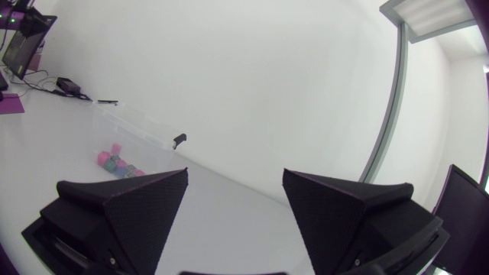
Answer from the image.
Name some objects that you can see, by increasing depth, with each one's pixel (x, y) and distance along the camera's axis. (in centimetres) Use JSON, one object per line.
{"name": "clear plastic bin", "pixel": [149, 145], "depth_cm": 37.3}
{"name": "pink cube", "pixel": [115, 148], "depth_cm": 37.8}
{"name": "pink cube", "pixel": [103, 156], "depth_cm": 38.6}
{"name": "teal cube", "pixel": [109, 166], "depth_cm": 39.5}

